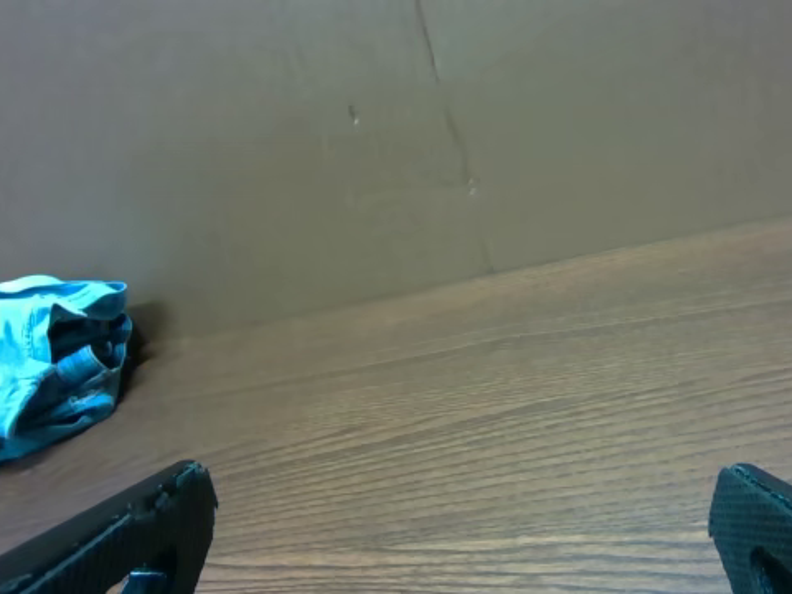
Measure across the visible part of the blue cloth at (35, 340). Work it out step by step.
True size ≈ 20.4 cm
Edge pixels: (35, 276), (35, 449)
Apparent size = 449 - 276 = 173 px
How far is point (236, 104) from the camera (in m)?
0.59
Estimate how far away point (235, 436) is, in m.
0.49
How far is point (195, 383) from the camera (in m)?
0.61
